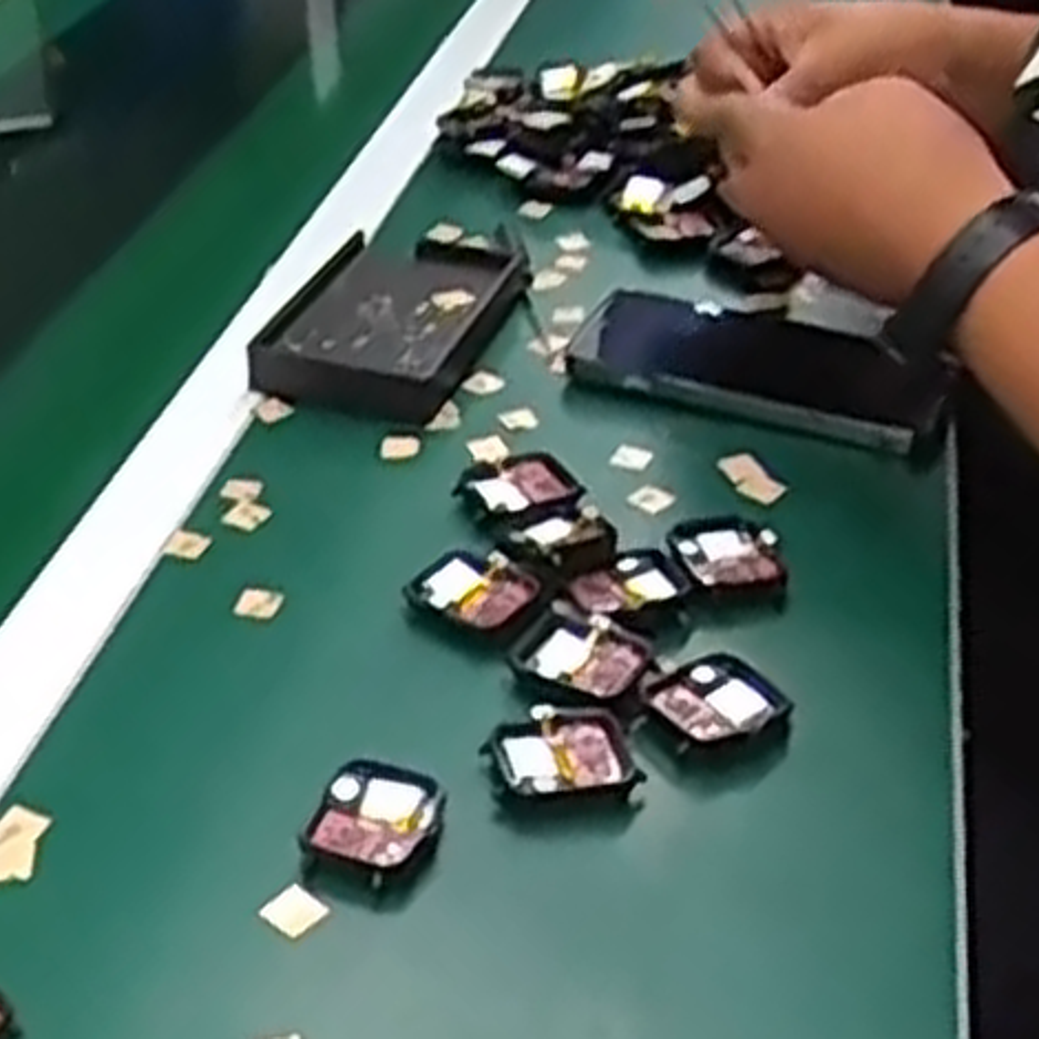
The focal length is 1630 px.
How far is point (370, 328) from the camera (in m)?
0.778
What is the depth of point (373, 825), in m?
0.503
